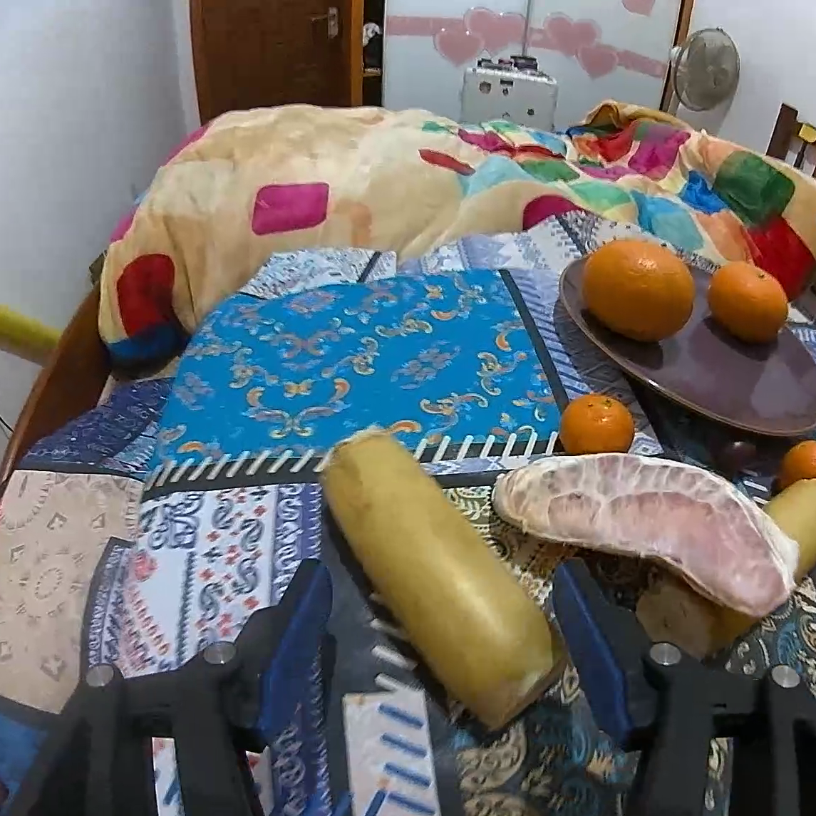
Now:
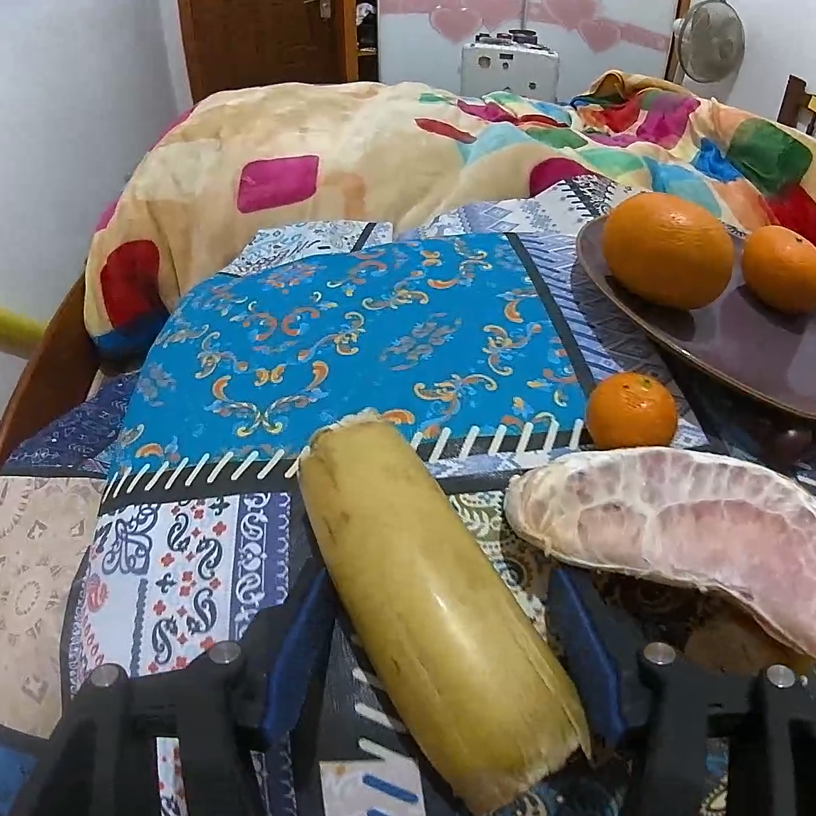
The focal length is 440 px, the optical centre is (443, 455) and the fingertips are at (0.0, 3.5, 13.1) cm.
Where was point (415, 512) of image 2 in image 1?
[423, 503]
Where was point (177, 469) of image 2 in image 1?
[219, 463]
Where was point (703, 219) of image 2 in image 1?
[669, 263]
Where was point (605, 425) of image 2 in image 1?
[574, 436]
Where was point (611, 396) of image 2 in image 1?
[579, 413]
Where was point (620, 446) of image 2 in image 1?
[585, 452]
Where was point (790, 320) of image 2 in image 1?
[751, 347]
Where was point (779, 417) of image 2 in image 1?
[728, 432]
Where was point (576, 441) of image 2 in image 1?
[551, 448]
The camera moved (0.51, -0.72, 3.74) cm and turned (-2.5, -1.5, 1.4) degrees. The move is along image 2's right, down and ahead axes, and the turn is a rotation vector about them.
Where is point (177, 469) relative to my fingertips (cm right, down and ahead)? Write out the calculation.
Same point in image 1: (219, 463)
Lens distortion: too large to triangulate
Depth by eye ~ 14.5 cm
Right of the camera ~ -10.2 cm
Down from the camera ~ 0.5 cm
From the fingertips = (right, down, depth) - fingertips = (-10.2, 0.5, 14.5) - (0.0, 3.5, 13.1) = (-10.2, -3.0, 1.4) cm
Between the fingers? no
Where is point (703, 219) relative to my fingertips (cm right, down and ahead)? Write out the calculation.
Same point in image 1: (669, 263)
Lens distortion: too large to triangulate
Depth by eye ~ 15.6 cm
Right of the camera ~ 12.1 cm
Down from the camera ~ -11.0 cm
From the fingertips = (right, down, depth) - fingertips = (12.1, -11.0, 15.6) - (0.0, 3.5, 13.1) = (12.1, -14.5, 2.5) cm
Between the fingers? no
